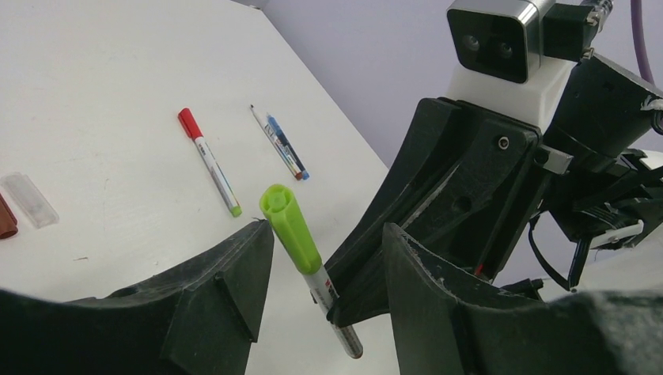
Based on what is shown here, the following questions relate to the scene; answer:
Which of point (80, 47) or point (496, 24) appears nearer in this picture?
point (496, 24)

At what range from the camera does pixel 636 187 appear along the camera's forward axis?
0.246m

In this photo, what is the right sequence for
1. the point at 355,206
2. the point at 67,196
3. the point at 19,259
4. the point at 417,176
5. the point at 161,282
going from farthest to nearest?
the point at 355,206
the point at 67,196
the point at 19,259
the point at 417,176
the point at 161,282

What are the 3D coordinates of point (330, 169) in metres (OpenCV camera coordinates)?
(-0.002, -0.029, 0.563)

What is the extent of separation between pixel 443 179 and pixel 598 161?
10.5 centimetres

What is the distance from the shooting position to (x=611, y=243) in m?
0.253

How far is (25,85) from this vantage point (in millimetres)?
285

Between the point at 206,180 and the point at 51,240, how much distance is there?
0.148m

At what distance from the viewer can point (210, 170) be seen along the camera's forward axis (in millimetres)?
372

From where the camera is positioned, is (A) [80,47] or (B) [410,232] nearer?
(B) [410,232]

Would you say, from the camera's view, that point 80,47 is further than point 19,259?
Yes

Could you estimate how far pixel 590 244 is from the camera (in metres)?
0.249

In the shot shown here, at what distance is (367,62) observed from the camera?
0.739 m

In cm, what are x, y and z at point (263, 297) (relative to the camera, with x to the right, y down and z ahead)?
(-2.7, 4.3, 13.6)

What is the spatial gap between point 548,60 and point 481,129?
46 millimetres

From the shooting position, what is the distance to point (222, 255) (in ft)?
0.332

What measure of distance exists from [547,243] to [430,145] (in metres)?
0.603

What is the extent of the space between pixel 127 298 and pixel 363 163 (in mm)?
623

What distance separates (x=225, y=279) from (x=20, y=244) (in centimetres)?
21.2

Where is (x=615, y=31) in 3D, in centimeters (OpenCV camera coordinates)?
(46.4, -25.5, 54.9)

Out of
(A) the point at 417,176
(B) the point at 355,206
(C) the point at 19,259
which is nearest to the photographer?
(A) the point at 417,176

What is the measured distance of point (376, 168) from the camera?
0.707 metres

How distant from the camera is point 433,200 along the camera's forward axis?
0.547 ft
